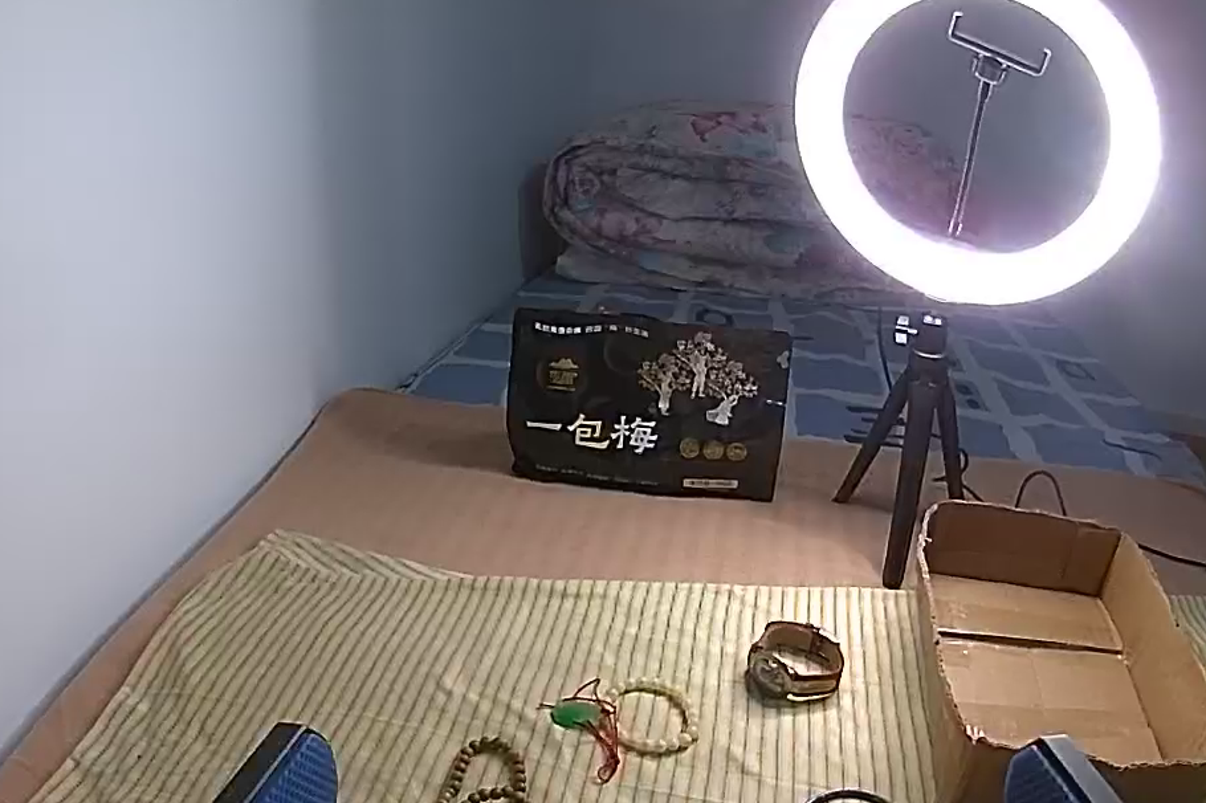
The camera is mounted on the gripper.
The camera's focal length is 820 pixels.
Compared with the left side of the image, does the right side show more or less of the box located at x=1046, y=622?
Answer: more
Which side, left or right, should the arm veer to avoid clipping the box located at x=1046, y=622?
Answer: left
